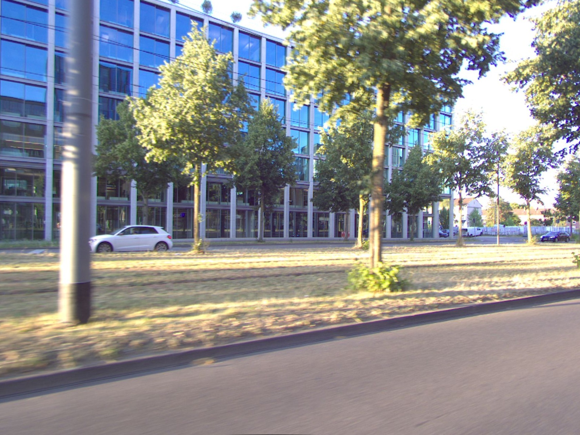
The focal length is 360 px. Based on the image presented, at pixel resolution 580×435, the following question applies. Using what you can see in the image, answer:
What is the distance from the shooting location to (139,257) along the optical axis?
13.0m

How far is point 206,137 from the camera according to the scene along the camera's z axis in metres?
16.4

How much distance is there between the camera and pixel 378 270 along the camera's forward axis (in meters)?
7.00

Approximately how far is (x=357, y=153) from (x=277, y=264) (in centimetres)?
1272

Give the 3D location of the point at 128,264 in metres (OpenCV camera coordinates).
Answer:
(-4.94, 1.38, 10.64)

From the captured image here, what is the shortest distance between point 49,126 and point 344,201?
29.3m

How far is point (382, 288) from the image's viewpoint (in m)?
6.85

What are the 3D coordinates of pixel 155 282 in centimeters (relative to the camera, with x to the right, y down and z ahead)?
(-294, 137, 765)

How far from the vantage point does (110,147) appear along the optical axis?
91.3 ft

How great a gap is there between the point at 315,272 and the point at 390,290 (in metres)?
3.36

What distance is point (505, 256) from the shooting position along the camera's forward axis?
16.4 m

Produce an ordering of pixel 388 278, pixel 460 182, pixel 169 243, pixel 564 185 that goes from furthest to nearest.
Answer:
pixel 564 185 → pixel 460 182 → pixel 169 243 → pixel 388 278

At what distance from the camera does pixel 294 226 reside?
51.4 metres

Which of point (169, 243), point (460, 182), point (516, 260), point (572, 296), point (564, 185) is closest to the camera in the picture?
point (572, 296)

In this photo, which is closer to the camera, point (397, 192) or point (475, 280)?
point (475, 280)

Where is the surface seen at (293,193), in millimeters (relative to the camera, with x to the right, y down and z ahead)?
(403, -3385, 51458)

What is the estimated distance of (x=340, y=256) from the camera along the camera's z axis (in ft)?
46.8

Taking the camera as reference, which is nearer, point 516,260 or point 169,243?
point 516,260

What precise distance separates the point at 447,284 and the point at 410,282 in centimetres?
81

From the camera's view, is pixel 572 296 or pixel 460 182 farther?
pixel 460 182

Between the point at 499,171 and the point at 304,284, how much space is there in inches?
1299

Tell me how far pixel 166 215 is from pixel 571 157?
42478 mm

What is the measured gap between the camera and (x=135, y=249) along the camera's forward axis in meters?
15.9
